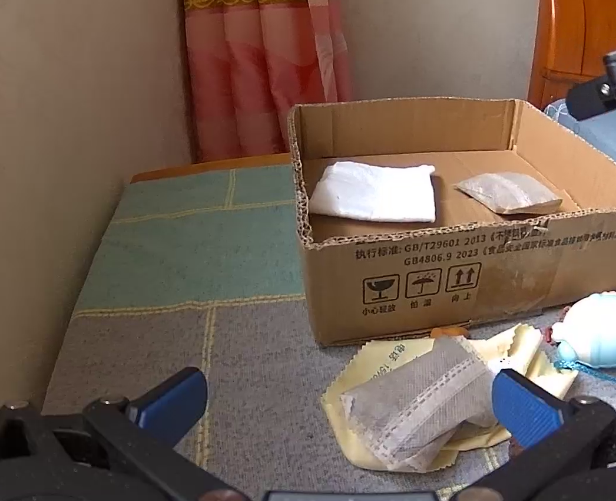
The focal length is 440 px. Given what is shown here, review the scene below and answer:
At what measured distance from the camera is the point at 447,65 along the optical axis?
47.70 inches

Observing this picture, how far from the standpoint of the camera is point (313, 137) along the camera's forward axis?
0.444 meters

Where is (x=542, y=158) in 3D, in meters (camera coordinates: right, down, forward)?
(0.242, -0.099, 0.404)

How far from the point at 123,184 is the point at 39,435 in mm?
447

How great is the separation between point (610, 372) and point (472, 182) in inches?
7.81

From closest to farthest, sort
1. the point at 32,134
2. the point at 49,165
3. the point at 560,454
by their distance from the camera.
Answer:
1. the point at 560,454
2. the point at 32,134
3. the point at 49,165

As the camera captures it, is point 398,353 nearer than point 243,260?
Yes

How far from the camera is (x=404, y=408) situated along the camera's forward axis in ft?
0.635

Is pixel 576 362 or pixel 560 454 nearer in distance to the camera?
pixel 560 454

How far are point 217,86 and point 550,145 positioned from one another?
2.063 ft

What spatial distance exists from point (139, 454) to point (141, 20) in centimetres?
62.3

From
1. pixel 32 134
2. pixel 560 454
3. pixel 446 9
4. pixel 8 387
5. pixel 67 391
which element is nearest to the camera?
pixel 560 454

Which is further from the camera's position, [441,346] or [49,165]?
[49,165]

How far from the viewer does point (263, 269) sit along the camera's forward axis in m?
0.336

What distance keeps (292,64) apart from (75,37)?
53.5 cm

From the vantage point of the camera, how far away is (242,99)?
0.818 m

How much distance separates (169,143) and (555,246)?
617mm

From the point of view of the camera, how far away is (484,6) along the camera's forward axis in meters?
1.099

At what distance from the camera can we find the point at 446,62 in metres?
1.207

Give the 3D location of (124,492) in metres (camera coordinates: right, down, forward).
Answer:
(-0.031, 0.038, 0.059)

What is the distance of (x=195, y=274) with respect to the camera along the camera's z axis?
335mm

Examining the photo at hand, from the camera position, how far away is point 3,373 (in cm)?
22.0

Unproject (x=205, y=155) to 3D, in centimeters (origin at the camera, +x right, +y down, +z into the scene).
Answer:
(-21.0, -19.2, 86.7)
